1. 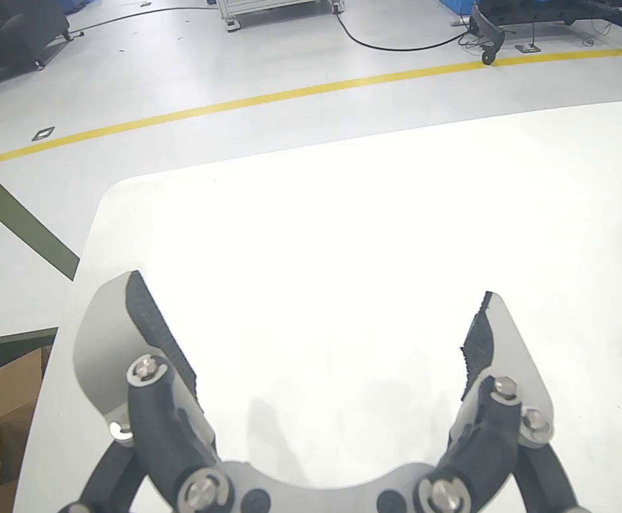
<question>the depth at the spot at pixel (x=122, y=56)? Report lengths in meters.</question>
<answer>2.74</answer>
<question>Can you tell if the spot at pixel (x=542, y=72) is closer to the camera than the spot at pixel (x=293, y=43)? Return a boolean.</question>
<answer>true</answer>
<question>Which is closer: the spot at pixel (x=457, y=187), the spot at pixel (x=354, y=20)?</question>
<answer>spot at pixel (x=457, y=187)</answer>
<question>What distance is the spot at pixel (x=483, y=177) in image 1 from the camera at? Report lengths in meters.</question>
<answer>0.31</answer>
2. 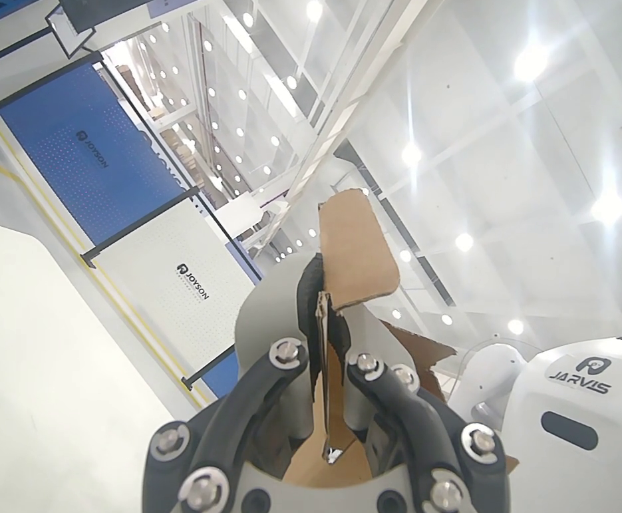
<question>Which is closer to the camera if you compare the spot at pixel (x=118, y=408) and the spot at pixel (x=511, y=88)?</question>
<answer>spot at pixel (x=118, y=408)</answer>
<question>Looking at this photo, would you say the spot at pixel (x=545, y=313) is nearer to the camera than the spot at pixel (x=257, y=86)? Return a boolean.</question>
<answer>true</answer>
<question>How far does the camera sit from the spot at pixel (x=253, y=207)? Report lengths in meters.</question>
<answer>6.50</answer>
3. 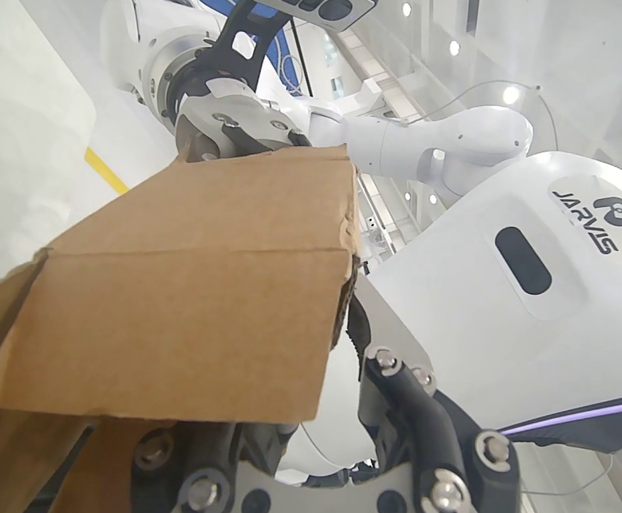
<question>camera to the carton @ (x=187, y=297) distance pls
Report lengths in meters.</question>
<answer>0.07</answer>
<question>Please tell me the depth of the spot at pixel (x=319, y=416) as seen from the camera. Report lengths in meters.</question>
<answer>0.33</answer>
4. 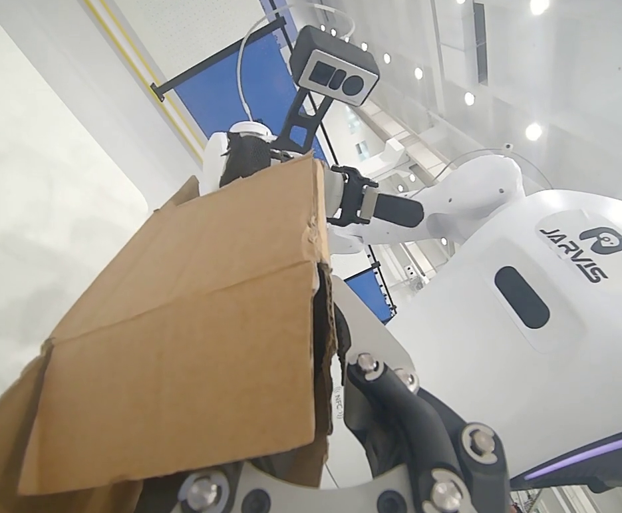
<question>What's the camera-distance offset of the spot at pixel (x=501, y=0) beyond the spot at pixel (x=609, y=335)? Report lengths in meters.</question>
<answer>3.84</answer>
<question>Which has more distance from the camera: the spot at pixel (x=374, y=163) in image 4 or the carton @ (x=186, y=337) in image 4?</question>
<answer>spot at pixel (x=374, y=163) in image 4</answer>
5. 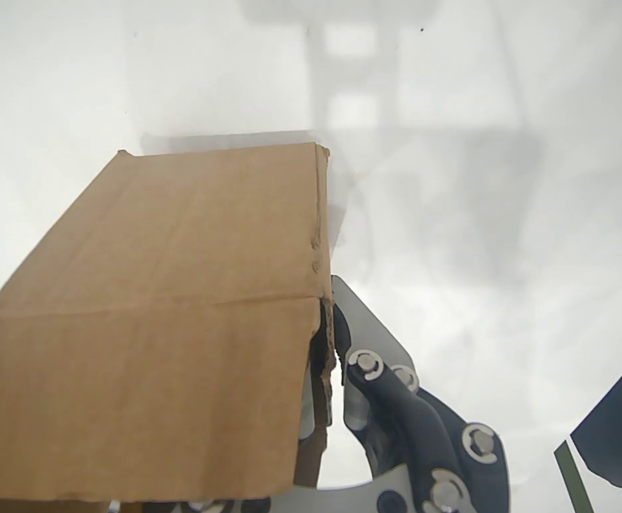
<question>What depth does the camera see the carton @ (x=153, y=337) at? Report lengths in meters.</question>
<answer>0.07</answer>
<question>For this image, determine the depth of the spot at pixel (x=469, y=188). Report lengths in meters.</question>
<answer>0.14</answer>
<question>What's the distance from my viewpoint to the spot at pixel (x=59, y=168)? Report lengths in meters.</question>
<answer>0.15</answer>
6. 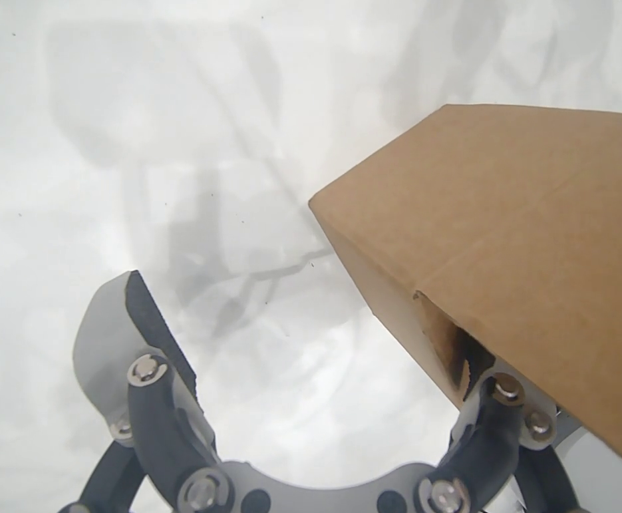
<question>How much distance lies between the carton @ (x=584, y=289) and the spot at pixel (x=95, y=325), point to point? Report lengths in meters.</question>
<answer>0.11</answer>
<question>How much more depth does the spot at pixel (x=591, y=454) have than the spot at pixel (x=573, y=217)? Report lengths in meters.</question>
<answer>0.27</answer>
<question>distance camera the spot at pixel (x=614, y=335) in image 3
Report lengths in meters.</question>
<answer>0.20</answer>
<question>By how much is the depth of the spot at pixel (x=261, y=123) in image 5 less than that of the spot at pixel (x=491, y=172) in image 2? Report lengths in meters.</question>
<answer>3.91</answer>
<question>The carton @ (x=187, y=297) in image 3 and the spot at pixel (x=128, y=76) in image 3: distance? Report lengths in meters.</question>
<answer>0.27</answer>
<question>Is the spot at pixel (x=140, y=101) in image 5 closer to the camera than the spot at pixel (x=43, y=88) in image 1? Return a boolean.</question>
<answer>true</answer>
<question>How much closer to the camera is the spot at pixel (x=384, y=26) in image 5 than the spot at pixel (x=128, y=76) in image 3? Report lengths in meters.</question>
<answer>0.15</answer>
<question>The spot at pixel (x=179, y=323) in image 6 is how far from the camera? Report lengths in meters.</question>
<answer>0.14</answer>
